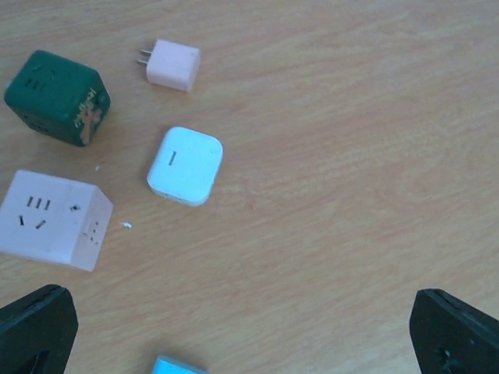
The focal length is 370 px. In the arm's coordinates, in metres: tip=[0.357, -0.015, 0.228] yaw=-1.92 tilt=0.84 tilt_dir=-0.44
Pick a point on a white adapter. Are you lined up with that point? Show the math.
White adapter: pixel (52, 220)
Spot straight below the gripper: (216, 318)
Offset right in the image: about -0.119 m
Offset up in the image: about 0.061 m
Image right, in the arm's axes = (cos(yaw), sin(yaw)) = (cos(-1.92), sin(-1.92)) = (-0.342, -0.940)
Image up, in the arm's axes = (-sin(yaw), cos(yaw)) = (0.940, -0.342)
Move = offset right * image right + offset up * image up = -0.119 * (-0.342, -0.940) + 0.061 * (0.940, -0.342) = (0.098, 0.091) m
Goal = tip + move = (0.357, -0.015) + (0.098, 0.091) = (0.455, 0.076) m
Distance to move = sqrt(0.098^2 + 0.091^2) = 0.134 m
Lined up (within 0.02 m)? 0.134 >= 0.02, so no
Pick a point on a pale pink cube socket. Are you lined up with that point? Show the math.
Pale pink cube socket: pixel (172, 64)
Spot straight below the gripper: (216, 318)
Offset right in the image: about -0.051 m
Offset up in the image: about 0.223 m
Image right, in the arm's axes = (cos(yaw), sin(yaw)) = (cos(-1.92), sin(-1.92)) = (-0.342, -0.940)
Image up, in the arm's axes = (-sin(yaw), cos(yaw)) = (0.940, -0.342)
Move = offset right * image right + offset up * image up = -0.051 * (-0.342, -0.940) + 0.223 * (0.940, -0.342) = (0.227, -0.028) m
Goal = tip + move = (0.357, -0.015) + (0.227, -0.028) = (0.584, -0.043) m
Distance to move = sqrt(0.227^2 + (-0.028)^2) = 0.229 m
Lined up (within 0.02 m)? 0.229 >= 0.02, so no
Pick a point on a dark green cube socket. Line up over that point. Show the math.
Dark green cube socket: pixel (56, 94)
Spot straight below the gripper: (216, 318)
Offset right in the image: about -0.136 m
Offset up in the image: about 0.163 m
Image right, in the arm's axes = (cos(yaw), sin(yaw)) = (cos(-1.92), sin(-1.92)) = (-0.342, -0.940)
Image up, in the arm's axes = (-sin(yaw), cos(yaw)) = (0.940, -0.342)
Move = offset right * image right + offset up * image up = -0.136 * (-0.342, -0.940) + 0.163 * (0.940, -0.342) = (0.200, 0.072) m
Goal = tip + move = (0.357, -0.015) + (0.200, 0.072) = (0.557, 0.057) m
Distance to move = sqrt(0.200^2 + 0.072^2) = 0.213 m
Lined up before the move (within 0.02 m)? 0.213 >= 0.02, so no
